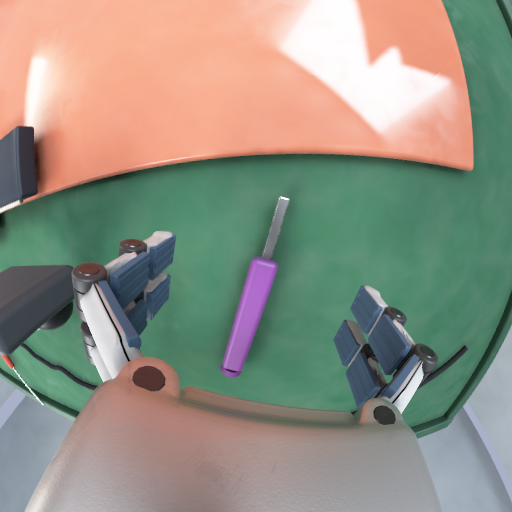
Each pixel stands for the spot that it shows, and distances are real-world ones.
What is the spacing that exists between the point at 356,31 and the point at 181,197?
0.692 ft

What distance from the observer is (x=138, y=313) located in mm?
105

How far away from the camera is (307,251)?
0.650ft

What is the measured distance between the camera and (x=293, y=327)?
0.742 feet

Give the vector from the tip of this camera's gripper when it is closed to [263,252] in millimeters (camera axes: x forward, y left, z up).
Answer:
(37, -2, 27)

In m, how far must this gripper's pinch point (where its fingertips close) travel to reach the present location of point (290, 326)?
0.097

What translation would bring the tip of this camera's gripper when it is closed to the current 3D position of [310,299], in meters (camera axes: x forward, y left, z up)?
(0.067, -0.047, -0.017)

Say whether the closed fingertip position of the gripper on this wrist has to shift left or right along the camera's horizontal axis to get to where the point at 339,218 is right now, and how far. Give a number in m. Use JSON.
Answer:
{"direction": "right", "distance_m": 0.066}

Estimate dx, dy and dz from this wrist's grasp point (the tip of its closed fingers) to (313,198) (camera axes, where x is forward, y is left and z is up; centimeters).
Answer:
(3.5, -4.3, 7.1)

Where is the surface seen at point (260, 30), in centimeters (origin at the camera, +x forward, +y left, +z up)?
(12.3, -0.4, 17.7)

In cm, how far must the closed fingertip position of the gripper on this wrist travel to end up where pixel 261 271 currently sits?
3.8

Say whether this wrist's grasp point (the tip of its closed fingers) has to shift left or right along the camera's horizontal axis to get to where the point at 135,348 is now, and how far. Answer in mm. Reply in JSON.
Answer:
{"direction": "left", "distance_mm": 38}

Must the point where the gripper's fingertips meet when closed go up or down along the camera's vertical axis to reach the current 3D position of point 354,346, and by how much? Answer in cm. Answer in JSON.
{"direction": "down", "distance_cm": 3.1}

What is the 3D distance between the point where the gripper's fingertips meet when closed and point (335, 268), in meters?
0.088

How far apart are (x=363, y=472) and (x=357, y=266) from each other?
188mm

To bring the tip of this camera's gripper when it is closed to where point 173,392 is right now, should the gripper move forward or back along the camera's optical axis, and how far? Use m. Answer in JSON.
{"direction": "back", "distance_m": 0.103}

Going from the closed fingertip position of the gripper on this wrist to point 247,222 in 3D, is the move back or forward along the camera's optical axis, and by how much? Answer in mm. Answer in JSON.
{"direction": "forward", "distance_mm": 45}

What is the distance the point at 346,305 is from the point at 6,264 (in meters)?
0.504

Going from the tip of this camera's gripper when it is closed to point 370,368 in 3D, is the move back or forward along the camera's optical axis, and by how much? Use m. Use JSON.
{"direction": "back", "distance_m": 0.040}

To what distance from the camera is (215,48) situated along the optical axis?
0.130 metres
